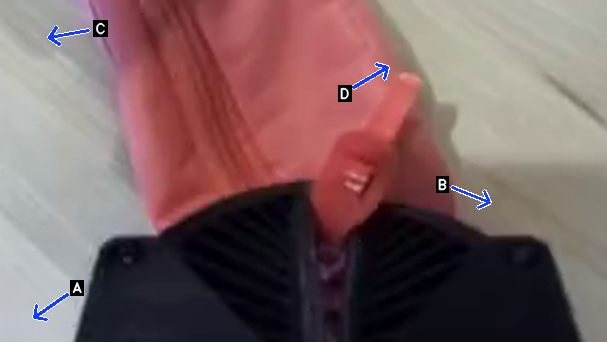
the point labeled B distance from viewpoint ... 28.8 cm.
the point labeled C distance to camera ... 32.9 cm.
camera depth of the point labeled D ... 22.5 cm.
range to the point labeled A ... 32.3 cm.
